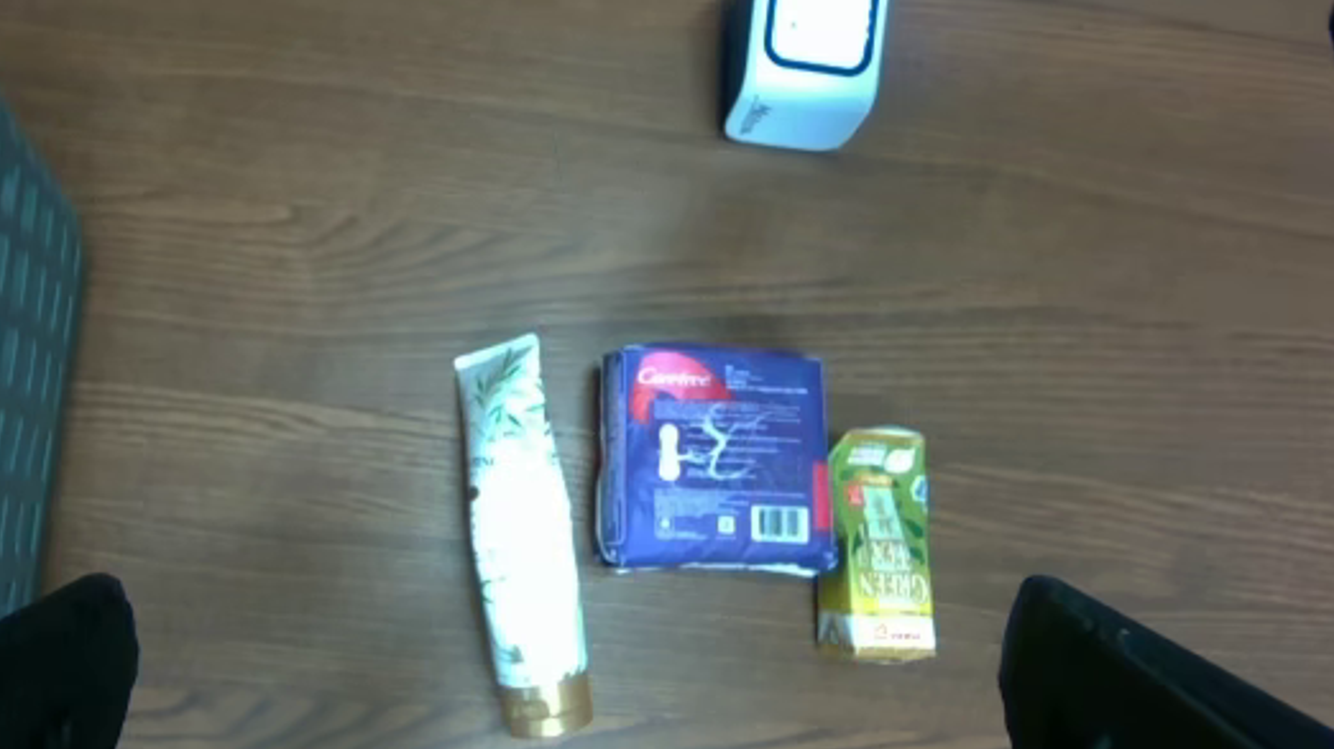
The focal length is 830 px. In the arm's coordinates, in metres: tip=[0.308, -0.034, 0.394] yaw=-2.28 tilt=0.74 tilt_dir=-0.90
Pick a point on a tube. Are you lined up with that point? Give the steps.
Tube: at (514, 476)
Spot straight below the gripper: (435, 570)
Gap right in the picture ~ 0.039 m
Gap up in the picture ~ 0.050 m
Picture right, in the arm's axes = (cos(yaw), sin(yaw)) = (cos(-2.28), sin(-2.28)) = (-0.651, -0.759)
Picture up, in the arm's axes = (-sin(yaw), cos(yaw)) = (0.759, -0.651)
Move = gap right * picture right + gap up * picture up = 0.039 * (-0.651, -0.759) + 0.050 * (0.759, -0.651) = (0.013, -0.062) m
Target = tip + move = (0.308, -0.034) + (0.013, -0.062) = (0.321, -0.096) m
Distance to move = sqrt(0.013**2 + (-0.062)**2) = 0.063 m
Lined up (within 0.02 m)? 0.063 >= 0.02, so no
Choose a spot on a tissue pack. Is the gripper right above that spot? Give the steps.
Tissue pack: at (714, 476)
Spot straight below the gripper: (435, 570)
Gap right in the picture ~ 0.148 m
Gap up in the picture ~ 0.052 m
Picture right, in the arm's axes = (cos(yaw), sin(yaw)) = (cos(-2.28), sin(-2.28)) = (-0.651, -0.759)
Picture up, in the arm's axes = (-sin(yaw), cos(yaw)) = (0.759, -0.651)
Move = gap right * picture right + gap up * picture up = 0.148 * (-0.651, -0.759) + 0.052 * (0.759, -0.651) = (-0.057, -0.146) m
Target = tip + move = (0.308, -0.034) + (-0.057, -0.146) = (0.251, -0.180) m
Distance to move = sqrt((-0.057)**2 + (-0.146)**2) = 0.157 m
Lined up (within 0.02 m)? 0.157 >= 0.02, so no
